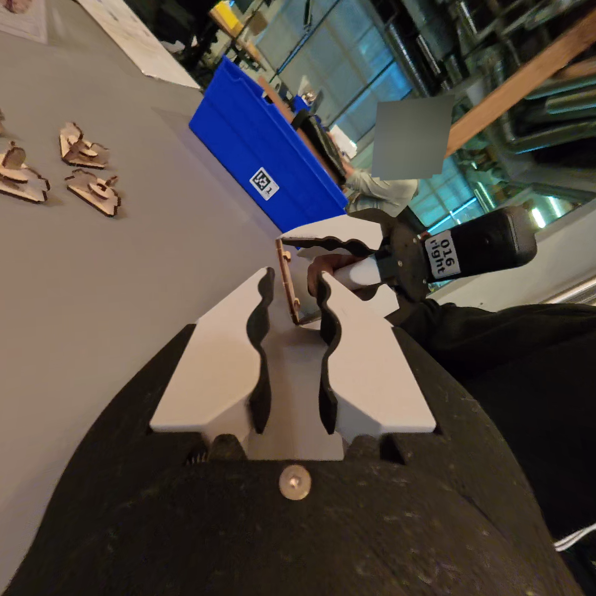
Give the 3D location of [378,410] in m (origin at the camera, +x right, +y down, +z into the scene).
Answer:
(0.020, 0.028, 0.067)

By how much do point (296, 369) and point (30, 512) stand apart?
0.193 metres

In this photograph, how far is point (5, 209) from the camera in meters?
0.141

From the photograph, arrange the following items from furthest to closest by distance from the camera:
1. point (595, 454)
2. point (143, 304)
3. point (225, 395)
point (595, 454), point (143, 304), point (225, 395)

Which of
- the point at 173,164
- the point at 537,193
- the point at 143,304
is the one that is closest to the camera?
the point at 143,304

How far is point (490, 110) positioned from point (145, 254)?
315.5 cm

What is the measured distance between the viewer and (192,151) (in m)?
0.365

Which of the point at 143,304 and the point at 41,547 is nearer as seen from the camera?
the point at 41,547

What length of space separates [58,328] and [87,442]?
0.321 feet

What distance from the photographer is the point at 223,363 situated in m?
0.080

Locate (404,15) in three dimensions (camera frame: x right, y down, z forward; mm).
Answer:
(1643, -4369, 4185)

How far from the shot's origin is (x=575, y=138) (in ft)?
8.271

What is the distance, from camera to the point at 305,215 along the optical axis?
0.434 metres

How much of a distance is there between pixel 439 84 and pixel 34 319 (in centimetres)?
620.8

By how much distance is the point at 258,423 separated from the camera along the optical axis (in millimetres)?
73

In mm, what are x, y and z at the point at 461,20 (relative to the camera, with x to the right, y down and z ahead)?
(1938, -3294, 3205)

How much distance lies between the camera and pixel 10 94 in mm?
185

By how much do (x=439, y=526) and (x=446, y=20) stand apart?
5549mm

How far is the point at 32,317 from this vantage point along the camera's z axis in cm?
12.4

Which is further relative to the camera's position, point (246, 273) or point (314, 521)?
point (246, 273)

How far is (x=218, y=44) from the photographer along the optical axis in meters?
4.033

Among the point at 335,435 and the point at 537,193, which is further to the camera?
the point at 537,193

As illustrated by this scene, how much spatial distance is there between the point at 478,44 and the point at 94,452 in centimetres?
499.2
